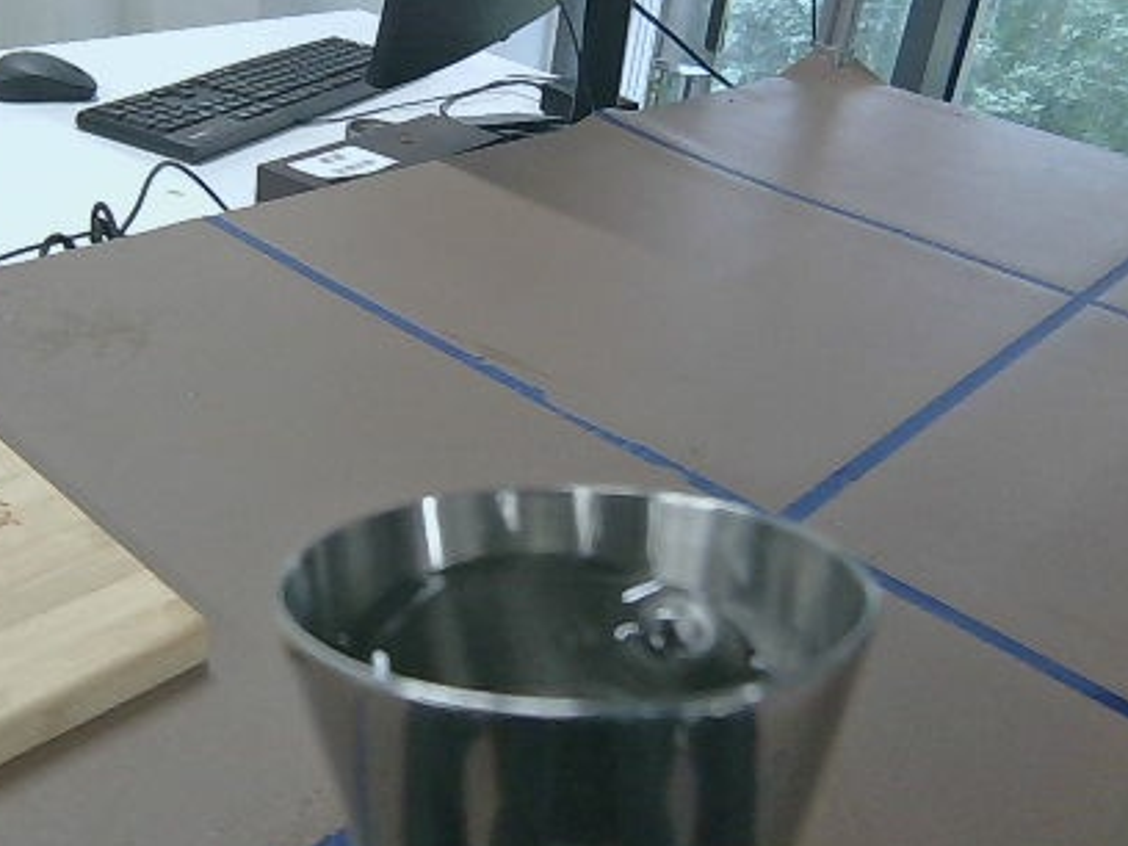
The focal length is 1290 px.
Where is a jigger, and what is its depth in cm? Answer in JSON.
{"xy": [551, 808], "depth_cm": 9.5}
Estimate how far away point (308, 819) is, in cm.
37.9
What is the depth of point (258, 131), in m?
1.226
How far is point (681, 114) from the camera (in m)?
1.118
